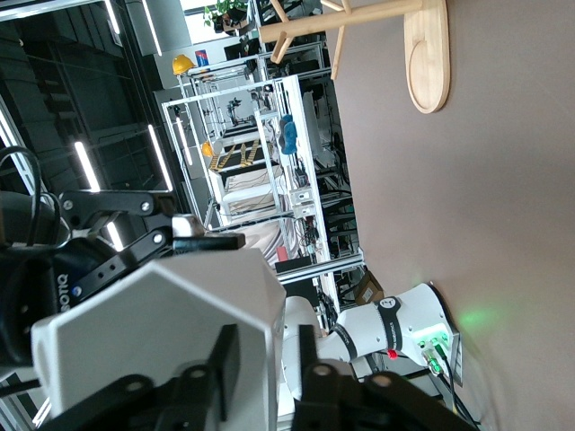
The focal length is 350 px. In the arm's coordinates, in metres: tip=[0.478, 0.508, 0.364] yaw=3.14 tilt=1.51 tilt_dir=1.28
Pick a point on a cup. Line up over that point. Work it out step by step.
Cup: at (163, 333)
Going straight down, the gripper lands at: (266, 343)
Error right in the image ≈ -0.015 m
Error up in the image ≈ -0.002 m
Image right, in the arm's axes = (cos(yaw), sin(yaw)) = (cos(3.14), sin(3.14)) = (-1.000, 0.002)
Image up, in the arm's axes = (-sin(yaw), cos(yaw)) = (-0.002, -1.000)
Move = error right · image right + error up · image up = -0.015 · (-1.000, 0.002) + (-0.002) · (-0.002, -1.000) = (0.015, 0.002) m
Target = tip + move = (0.478, 0.508) + (0.015, 0.002) = (0.493, 0.510) m
Distance to move = √(0.015² + 0.002²) = 0.015 m
Lined up to begin with (within 0.02 m)? 0.015 < 0.02, so yes
